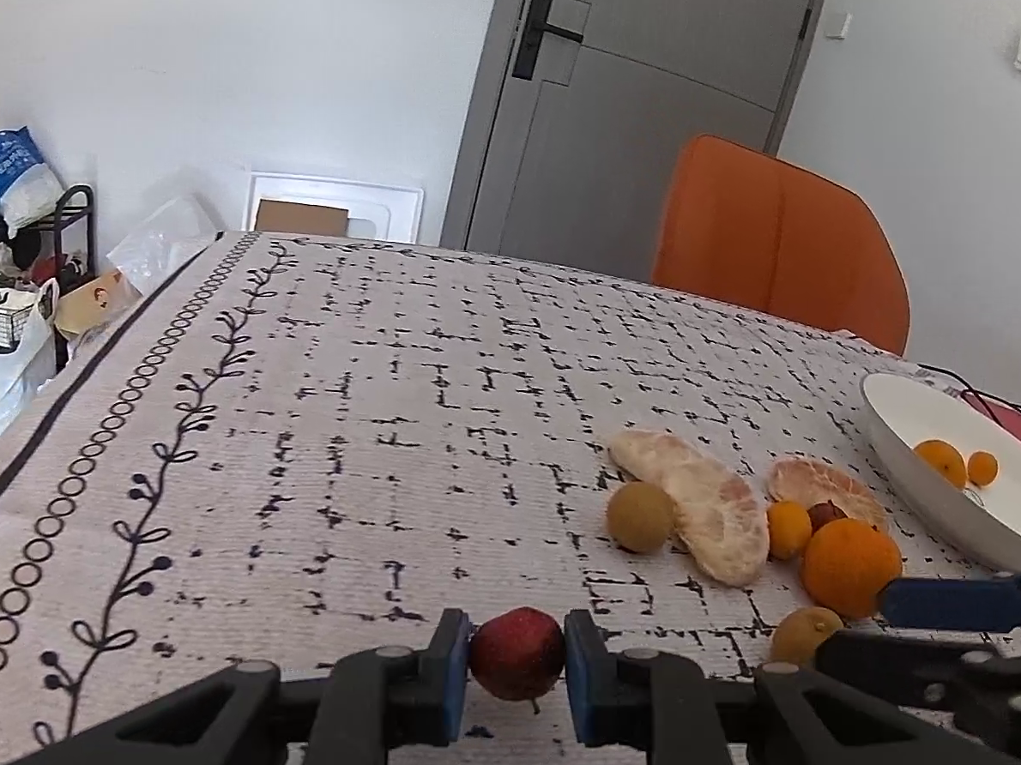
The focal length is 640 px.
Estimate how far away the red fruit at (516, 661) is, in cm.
14.1
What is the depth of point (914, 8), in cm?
99.7
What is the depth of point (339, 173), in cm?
149.6
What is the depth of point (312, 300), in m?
0.356
